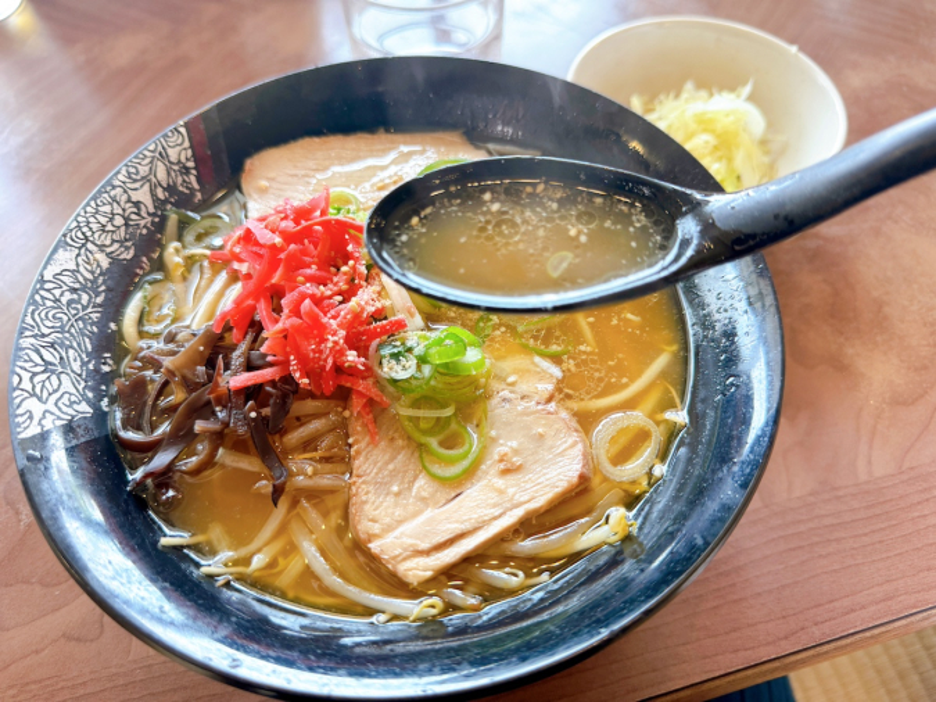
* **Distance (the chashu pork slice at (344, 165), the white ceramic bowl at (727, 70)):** 14.0 centimeters
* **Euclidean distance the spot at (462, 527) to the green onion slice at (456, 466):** 1.7 centimeters
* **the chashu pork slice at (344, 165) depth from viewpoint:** 28.4 centimeters
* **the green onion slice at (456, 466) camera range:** 23.1 centimeters
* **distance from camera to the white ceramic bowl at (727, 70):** 30.3 centimeters
